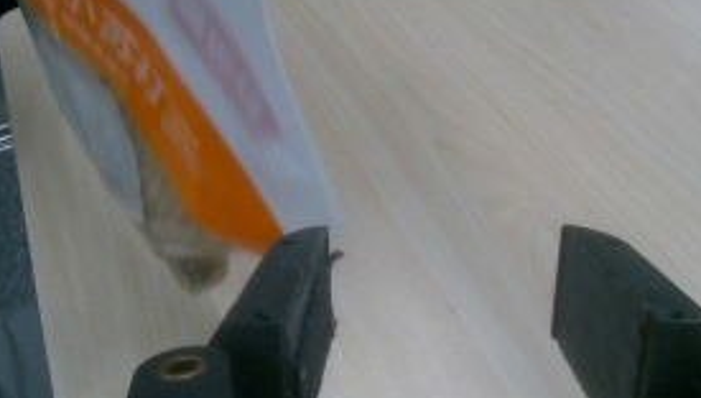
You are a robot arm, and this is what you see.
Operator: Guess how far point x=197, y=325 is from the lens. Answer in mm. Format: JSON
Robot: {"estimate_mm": 283}
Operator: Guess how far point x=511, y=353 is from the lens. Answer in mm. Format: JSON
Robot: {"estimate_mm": 262}
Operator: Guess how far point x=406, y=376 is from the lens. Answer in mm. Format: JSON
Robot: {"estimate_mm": 258}
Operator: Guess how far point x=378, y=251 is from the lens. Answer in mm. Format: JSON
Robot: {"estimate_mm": 305}
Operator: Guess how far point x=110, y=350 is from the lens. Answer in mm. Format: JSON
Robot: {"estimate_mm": 278}
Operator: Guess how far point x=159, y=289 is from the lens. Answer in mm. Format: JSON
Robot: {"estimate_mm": 298}
